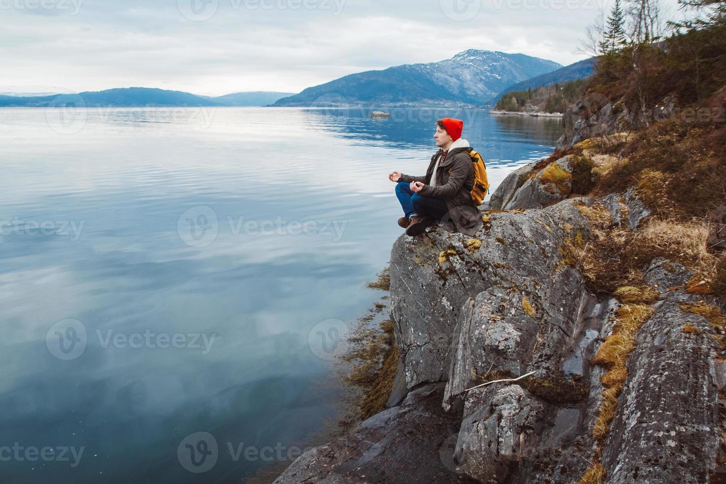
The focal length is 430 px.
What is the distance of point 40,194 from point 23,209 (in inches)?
185

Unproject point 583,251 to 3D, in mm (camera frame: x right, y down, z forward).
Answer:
(4975, 218, 9688)

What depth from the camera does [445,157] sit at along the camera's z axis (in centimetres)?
884

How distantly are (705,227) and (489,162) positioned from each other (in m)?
44.0

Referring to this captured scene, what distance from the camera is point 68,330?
48.4 ft

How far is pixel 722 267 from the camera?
6750mm

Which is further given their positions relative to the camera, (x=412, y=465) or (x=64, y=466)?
(x=64, y=466)

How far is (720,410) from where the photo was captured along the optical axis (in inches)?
185

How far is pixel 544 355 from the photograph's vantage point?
7.08 metres

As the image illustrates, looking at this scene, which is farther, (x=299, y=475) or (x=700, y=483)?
(x=299, y=475)

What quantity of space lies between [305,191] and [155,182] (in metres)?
14.0

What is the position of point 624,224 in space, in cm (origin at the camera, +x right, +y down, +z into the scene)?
(660, -44, 1083)

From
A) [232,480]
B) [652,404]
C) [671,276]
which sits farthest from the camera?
[232,480]

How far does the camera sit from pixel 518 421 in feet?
19.3

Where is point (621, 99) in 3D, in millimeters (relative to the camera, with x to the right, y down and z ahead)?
(18973, -10512, 31500)

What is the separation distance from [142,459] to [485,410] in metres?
8.08

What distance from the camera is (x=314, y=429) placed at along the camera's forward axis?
34.8ft

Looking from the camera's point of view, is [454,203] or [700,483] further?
[454,203]

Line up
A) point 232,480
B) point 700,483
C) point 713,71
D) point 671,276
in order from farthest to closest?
point 713,71 > point 232,480 > point 671,276 > point 700,483

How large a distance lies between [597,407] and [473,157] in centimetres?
499

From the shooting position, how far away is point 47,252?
2209 centimetres

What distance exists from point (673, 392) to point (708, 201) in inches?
257

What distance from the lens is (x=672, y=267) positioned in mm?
7992
